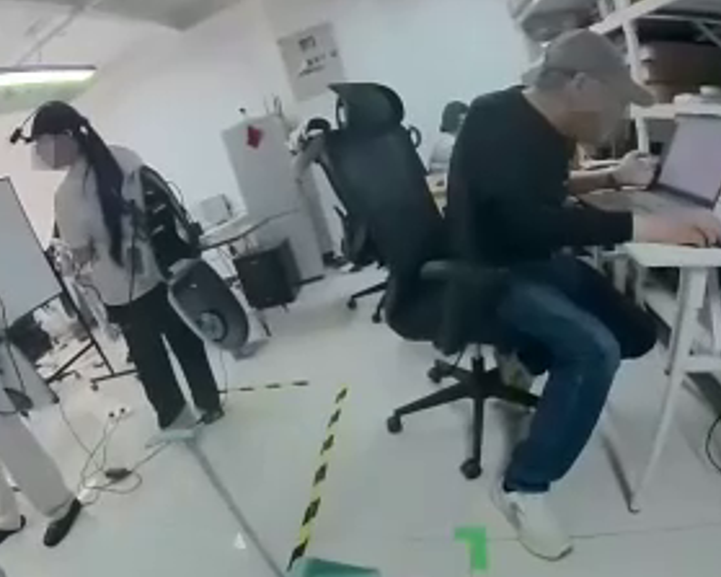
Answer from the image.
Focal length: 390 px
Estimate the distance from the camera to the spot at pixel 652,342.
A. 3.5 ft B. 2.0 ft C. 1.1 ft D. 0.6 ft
A
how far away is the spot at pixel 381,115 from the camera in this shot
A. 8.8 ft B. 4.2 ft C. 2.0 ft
B
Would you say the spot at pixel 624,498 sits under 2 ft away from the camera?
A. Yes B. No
B
